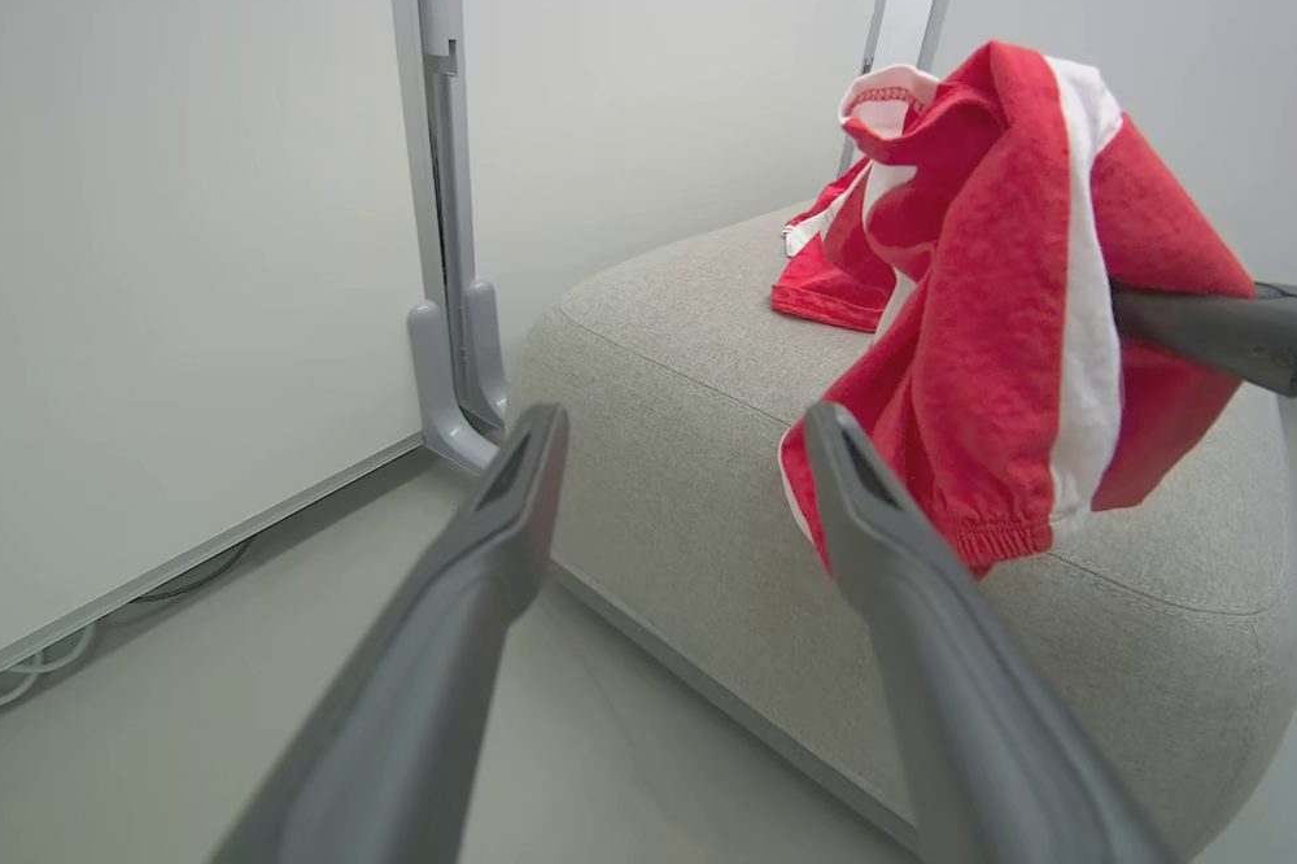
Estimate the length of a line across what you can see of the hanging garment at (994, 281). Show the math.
Physical size ≈ 16.6 cm
Edges: (851, 90), (1151, 491)
Size in the image = √((1151 - 851)² + (491 - 90)²) = 501 px
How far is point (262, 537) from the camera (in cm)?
69.8
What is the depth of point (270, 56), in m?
0.49
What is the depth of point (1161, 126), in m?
1.08
